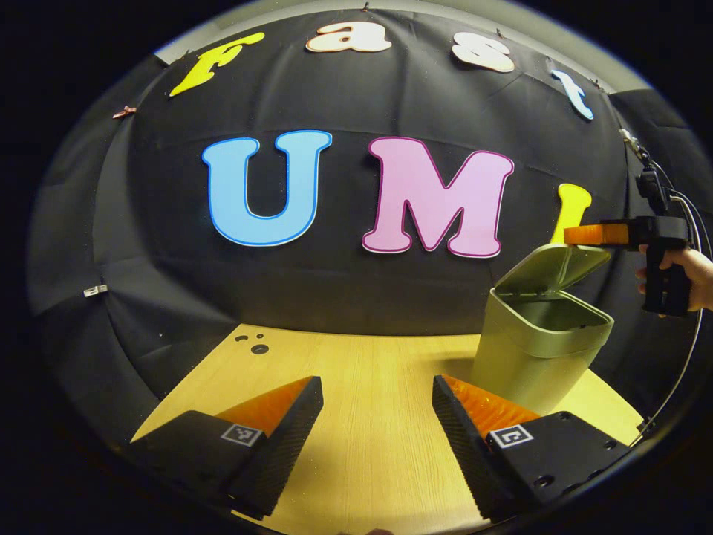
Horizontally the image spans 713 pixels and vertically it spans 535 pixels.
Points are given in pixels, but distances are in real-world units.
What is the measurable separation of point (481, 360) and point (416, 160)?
0.50 metres

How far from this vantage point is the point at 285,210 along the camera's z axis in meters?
0.51

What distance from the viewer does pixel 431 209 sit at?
51.0 centimetres

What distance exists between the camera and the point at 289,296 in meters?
0.62

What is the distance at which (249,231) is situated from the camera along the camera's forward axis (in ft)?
1.74

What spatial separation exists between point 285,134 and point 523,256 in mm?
691

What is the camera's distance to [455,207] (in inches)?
19.85

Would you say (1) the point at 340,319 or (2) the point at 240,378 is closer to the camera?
(2) the point at 240,378

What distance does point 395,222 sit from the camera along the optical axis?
20.66 inches

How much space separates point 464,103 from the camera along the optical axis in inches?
16.23

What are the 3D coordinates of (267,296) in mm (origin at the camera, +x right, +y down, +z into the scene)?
(-248, 87, 620)

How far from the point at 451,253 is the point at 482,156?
0.29 meters

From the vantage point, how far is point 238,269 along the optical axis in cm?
58.2

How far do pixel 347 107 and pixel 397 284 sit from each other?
1.667 ft

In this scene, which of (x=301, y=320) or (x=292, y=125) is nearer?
(x=292, y=125)

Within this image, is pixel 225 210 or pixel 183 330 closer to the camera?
pixel 225 210

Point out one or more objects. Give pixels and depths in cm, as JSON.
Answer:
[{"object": "square coded tags", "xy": [512, 435], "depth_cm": 5.4}]

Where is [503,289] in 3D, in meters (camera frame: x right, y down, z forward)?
(0.273, 0.045, 0.383)
